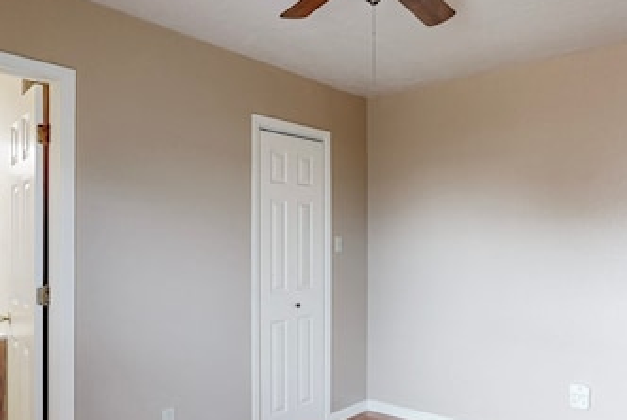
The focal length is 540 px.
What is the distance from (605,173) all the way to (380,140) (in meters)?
1.70

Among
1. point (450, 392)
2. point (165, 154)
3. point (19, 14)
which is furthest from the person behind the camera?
point (450, 392)

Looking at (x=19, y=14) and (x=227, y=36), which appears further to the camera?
(x=227, y=36)

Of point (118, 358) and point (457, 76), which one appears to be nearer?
point (118, 358)

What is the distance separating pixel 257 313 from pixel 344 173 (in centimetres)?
131

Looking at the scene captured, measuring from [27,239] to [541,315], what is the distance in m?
2.93

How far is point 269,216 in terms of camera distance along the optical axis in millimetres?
3529

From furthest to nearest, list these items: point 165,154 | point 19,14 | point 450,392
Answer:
point 450,392, point 165,154, point 19,14

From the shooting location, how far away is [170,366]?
2.89m

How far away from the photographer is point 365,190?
4278 mm

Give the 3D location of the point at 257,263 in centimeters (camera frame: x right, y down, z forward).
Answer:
(-34, 35, 341)

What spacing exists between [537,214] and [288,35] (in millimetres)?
1879

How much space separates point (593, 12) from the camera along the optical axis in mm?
2646

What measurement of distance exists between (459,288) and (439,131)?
3.74 feet

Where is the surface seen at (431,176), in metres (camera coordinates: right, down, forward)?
(0.87, -0.24, 3.89)

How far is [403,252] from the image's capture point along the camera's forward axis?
404 centimetres

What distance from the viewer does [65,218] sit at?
8.27 ft

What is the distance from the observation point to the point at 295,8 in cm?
214

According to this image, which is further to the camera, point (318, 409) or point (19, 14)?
point (318, 409)

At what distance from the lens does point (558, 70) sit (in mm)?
3299

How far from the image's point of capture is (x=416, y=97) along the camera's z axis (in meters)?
4.03

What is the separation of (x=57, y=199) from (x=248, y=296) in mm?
1254

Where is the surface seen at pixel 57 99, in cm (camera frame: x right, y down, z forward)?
(-115, -50, 256)
